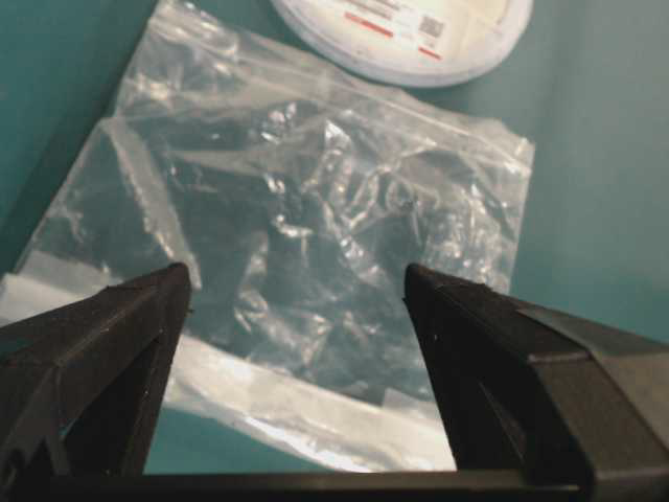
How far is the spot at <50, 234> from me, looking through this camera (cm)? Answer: 29.1 cm
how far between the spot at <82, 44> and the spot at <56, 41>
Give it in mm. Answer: 12 mm
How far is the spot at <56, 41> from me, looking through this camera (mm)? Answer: 335 mm
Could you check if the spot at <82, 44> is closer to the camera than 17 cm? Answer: no
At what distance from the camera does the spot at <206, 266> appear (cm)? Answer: 29.9 cm
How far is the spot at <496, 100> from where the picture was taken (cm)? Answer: 38.5 cm
